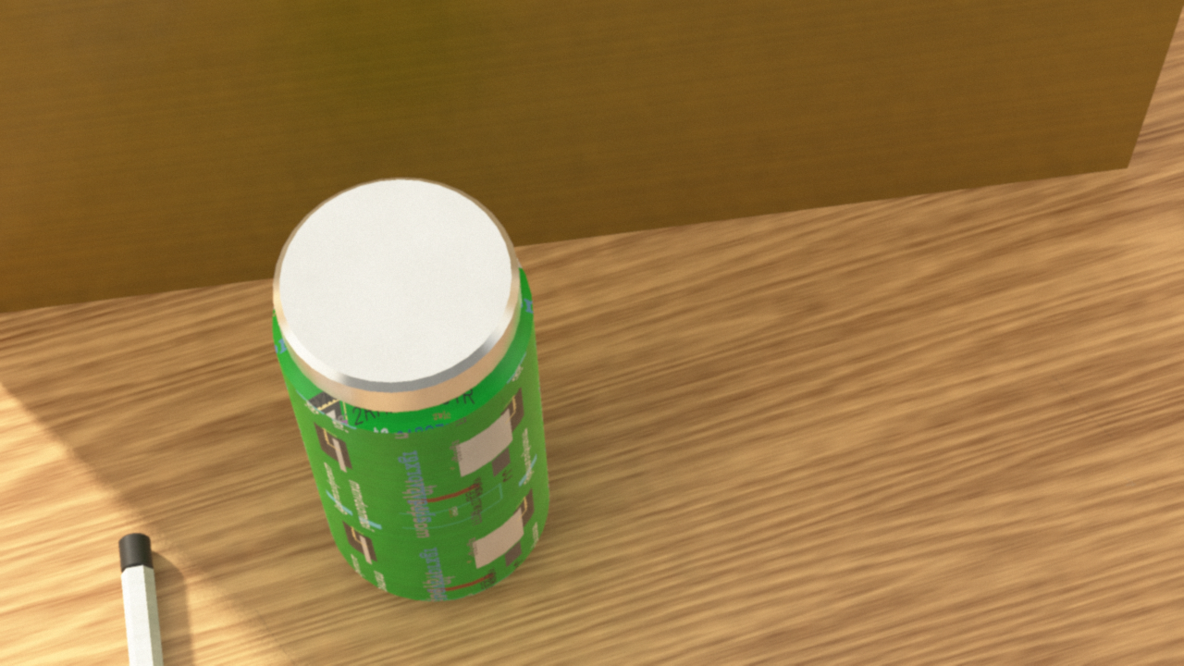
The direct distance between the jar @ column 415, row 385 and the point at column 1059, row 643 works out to twenty-three centimetres.
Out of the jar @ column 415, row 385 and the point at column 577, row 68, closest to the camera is the jar @ column 415, row 385.
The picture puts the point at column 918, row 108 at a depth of seventy-three centimetres.
